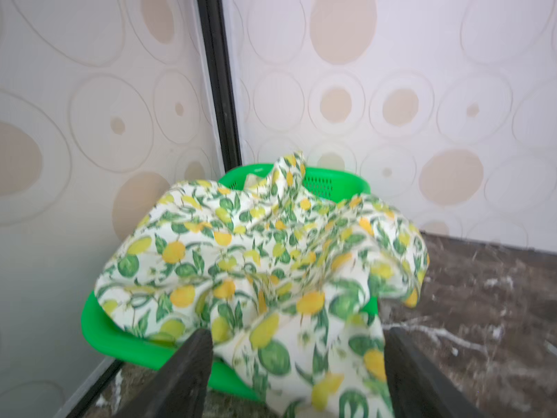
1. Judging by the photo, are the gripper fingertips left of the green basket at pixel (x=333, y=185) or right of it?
Left
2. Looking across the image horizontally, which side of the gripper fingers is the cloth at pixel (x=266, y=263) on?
Left
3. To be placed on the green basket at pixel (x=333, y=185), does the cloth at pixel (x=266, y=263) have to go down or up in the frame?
Up
